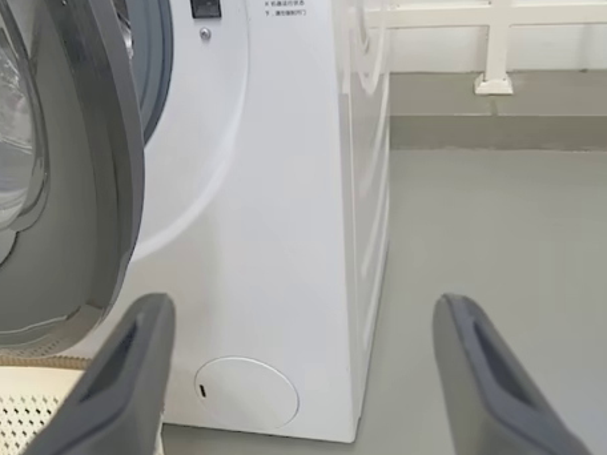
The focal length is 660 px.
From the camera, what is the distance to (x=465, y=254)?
0.960m

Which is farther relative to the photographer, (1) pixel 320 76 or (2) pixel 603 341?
(2) pixel 603 341

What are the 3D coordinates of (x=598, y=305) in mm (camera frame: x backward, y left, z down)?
(-846, -370, 98)

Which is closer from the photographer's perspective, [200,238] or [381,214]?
[200,238]

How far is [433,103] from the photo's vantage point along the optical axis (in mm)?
1268

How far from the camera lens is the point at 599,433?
67.8 cm

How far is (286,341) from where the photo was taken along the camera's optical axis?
23.59 inches

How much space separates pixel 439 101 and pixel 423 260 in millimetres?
429

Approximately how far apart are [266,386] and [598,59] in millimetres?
1048

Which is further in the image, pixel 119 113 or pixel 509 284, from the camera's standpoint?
pixel 509 284

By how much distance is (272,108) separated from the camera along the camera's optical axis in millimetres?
475

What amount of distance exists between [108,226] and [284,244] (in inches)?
7.95

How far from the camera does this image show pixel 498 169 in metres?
1.174

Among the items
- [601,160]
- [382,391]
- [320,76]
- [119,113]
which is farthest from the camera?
[601,160]

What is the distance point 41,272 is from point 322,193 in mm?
211

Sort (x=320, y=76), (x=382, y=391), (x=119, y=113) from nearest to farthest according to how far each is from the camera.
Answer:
(x=119, y=113), (x=320, y=76), (x=382, y=391)

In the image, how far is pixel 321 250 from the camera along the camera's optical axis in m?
0.535

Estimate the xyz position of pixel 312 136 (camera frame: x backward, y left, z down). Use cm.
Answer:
(-48.1, -0.5, -6.7)

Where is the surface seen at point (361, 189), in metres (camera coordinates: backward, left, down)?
(-0.604, -0.051, -0.035)

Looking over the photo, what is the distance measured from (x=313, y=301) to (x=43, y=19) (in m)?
0.338

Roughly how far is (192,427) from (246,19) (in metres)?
0.457

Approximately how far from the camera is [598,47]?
1.311 metres

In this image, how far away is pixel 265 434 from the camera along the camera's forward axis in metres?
0.703
